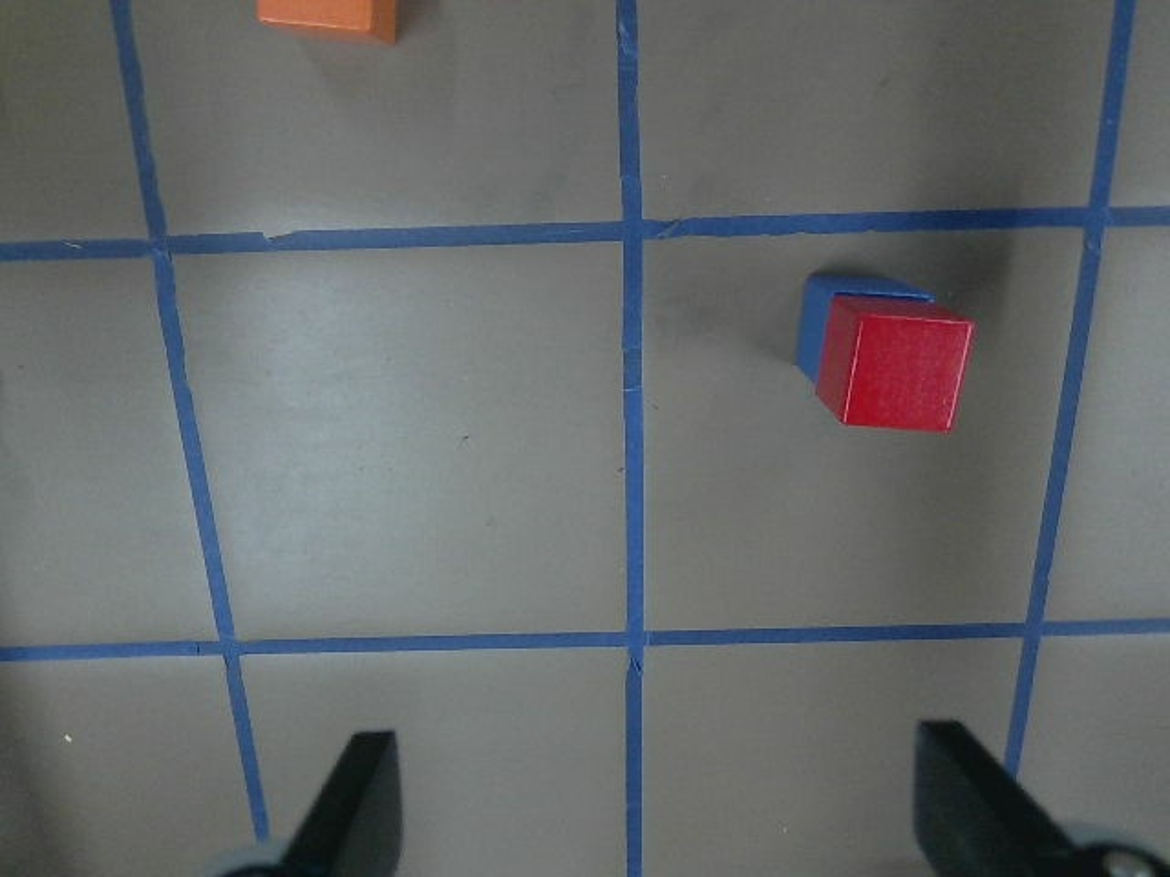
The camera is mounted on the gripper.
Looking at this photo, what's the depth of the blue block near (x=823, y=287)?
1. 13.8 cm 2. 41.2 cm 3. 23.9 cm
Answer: 2
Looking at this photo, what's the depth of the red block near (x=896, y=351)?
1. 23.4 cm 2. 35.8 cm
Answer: 2
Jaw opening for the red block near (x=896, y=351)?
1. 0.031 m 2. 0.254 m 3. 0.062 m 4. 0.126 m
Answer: 3
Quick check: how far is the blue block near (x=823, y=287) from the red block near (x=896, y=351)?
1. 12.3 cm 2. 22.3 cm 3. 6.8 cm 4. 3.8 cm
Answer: 3
